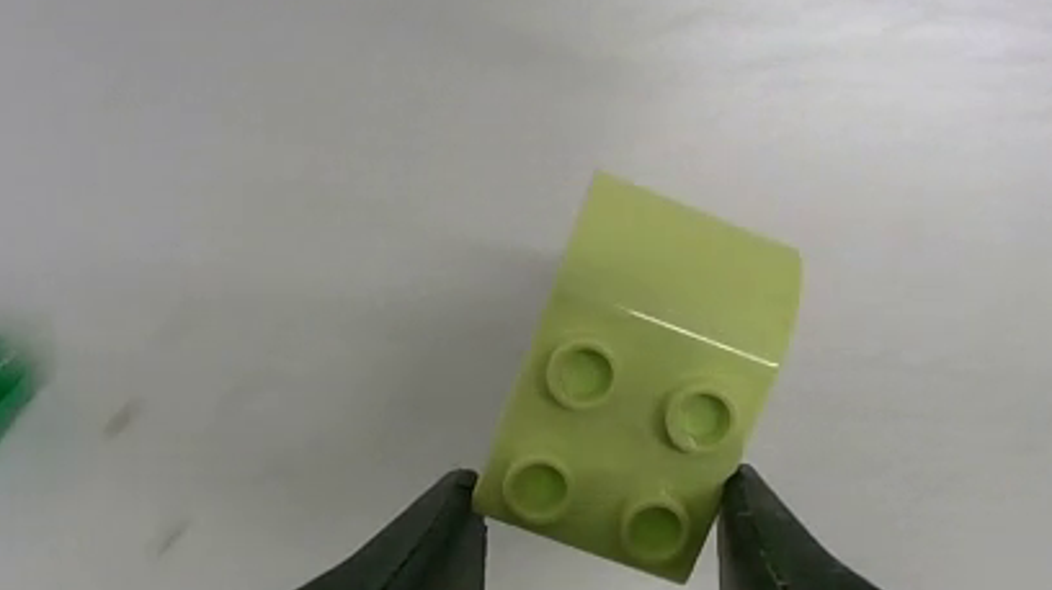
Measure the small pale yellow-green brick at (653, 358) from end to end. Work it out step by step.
Real span ≈ 4.7 cm
Edge pixels: (583, 546), (708, 214)
Span in pixels = √((708 - 583)² + (546 - 214)²) = 355 px
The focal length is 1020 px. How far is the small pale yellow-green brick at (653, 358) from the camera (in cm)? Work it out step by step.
Depth = focal length × real span / span in pixels = 1020 × 4.7 / 355 = 13.5 cm
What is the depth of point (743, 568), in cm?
10.7
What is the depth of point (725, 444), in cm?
12.9
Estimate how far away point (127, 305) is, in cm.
21.0
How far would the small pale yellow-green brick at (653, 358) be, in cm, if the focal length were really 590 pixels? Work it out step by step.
Depth = focal length × real span / span in pixels = 590 × 4.7 / 355 = 7.8 cm
